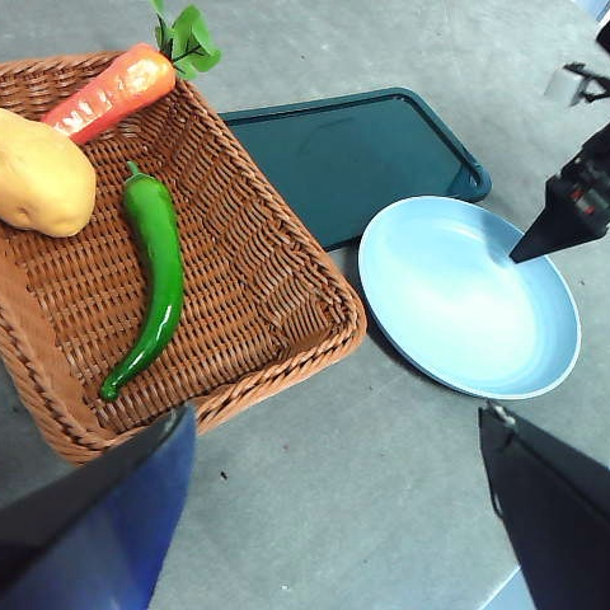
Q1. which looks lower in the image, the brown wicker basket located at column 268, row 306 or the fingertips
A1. The fingertips are lower in the image.

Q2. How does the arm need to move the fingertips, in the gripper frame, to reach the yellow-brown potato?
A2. 18.9 cm left, 2.6 cm up and 23.3 cm forward, gripper frame.

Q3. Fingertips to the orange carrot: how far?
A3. 36.4 cm away.

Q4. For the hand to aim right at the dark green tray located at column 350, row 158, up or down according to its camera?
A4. The gripper should go up.

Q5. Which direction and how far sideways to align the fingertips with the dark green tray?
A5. Something like 0.9 cm right.

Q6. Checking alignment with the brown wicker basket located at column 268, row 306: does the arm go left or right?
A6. I'd say left.

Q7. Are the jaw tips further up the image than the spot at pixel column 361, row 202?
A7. No.

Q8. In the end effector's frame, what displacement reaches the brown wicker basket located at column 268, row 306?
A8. Measured from the fingertips in the gripper's frame, the brown wicker basket located at column 268, row 306 lies 5.1 cm left, 7.3 cm down and 26.9 cm forward.

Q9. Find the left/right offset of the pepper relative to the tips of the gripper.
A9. My estimate is 12.0 cm left.

